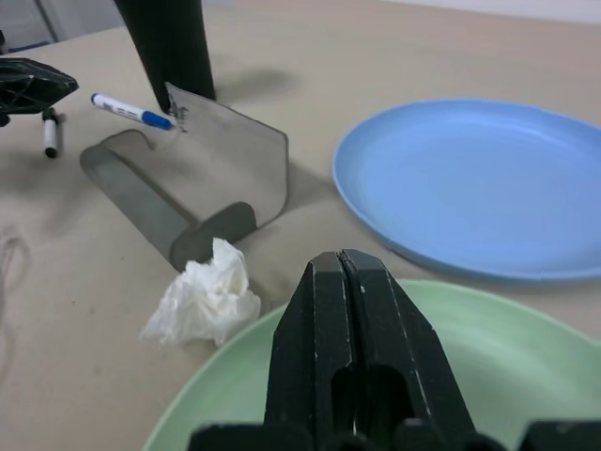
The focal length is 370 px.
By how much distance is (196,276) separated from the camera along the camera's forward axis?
0.162 m

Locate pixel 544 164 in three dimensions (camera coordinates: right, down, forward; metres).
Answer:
(0.177, -0.044, 0.260)

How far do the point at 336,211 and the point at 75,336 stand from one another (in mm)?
165

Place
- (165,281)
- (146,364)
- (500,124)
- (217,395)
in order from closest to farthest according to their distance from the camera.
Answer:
1. (217,395)
2. (146,364)
3. (165,281)
4. (500,124)

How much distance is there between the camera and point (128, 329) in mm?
192

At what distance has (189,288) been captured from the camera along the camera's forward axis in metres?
0.160

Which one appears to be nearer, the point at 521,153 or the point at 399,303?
the point at 399,303

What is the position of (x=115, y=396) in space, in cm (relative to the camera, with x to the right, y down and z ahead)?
(-8.1, 7.7, 16.6)

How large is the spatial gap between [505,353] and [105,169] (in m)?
0.266

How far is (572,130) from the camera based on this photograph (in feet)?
0.869

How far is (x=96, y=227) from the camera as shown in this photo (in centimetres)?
25.7

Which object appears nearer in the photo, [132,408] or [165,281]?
[132,408]

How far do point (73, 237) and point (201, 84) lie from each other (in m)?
0.190

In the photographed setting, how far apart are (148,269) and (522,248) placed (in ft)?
0.707

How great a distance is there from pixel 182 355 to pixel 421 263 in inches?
5.14

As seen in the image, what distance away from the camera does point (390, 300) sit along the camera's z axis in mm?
71

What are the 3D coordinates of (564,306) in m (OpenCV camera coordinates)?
(0.129, 0.038, 0.176)

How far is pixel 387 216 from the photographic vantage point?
0.742 ft

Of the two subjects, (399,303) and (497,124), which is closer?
(399,303)

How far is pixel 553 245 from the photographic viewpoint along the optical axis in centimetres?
20.5

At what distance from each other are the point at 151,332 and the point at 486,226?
0.193 m

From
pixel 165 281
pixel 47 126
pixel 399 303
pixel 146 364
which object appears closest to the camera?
pixel 399 303

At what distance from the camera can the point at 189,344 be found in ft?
0.599
